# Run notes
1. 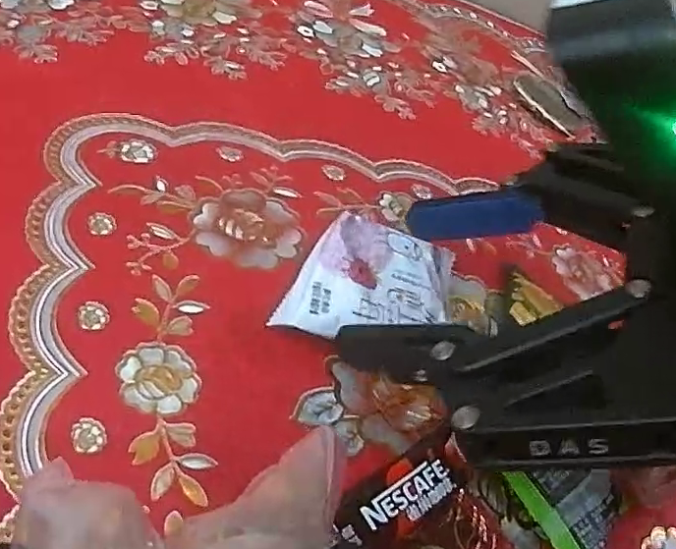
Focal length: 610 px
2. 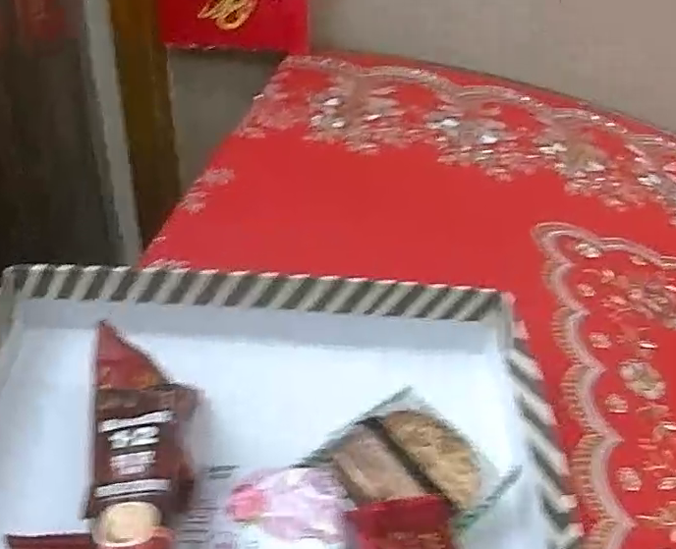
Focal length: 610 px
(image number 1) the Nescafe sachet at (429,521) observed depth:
187 millimetres
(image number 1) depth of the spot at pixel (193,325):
209 millimetres
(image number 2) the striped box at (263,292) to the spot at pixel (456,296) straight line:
85 millimetres
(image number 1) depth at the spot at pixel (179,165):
260 millimetres
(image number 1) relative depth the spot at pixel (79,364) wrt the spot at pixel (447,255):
-101 millimetres
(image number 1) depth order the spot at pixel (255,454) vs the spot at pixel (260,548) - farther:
the spot at pixel (255,454)
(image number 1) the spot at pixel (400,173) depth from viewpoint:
319 millimetres
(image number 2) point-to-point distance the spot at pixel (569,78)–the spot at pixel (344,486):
622 millimetres
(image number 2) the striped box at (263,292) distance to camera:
258 millimetres
